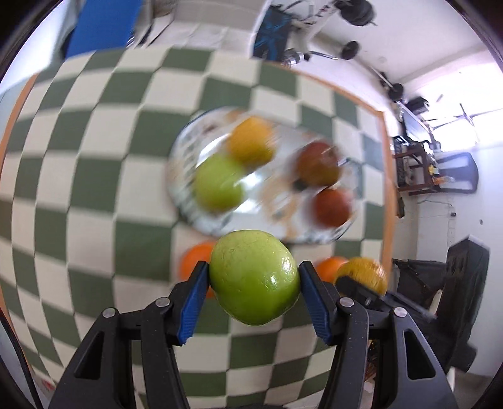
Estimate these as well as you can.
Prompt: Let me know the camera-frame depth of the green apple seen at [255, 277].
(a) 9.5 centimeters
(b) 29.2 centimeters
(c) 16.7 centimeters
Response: a

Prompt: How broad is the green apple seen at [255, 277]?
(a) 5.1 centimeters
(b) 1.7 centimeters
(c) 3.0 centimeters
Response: a

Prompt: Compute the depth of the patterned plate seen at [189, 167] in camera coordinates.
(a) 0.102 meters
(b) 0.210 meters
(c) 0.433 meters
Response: b

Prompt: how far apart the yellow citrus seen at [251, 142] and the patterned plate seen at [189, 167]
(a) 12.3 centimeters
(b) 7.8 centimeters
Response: b

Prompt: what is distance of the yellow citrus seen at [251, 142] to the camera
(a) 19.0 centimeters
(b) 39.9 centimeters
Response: a

